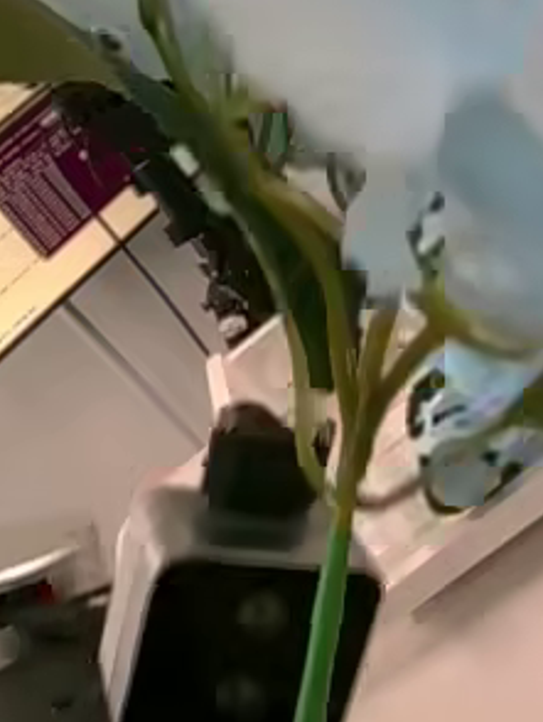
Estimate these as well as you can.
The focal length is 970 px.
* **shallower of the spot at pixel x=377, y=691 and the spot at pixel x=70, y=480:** the spot at pixel x=377, y=691
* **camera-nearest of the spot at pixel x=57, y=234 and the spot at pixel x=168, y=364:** the spot at pixel x=57, y=234
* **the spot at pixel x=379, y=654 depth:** 0.57 m
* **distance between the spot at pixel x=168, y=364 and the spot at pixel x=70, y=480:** 0.41 m
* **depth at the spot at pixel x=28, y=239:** 1.93 m
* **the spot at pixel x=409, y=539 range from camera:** 0.62 m
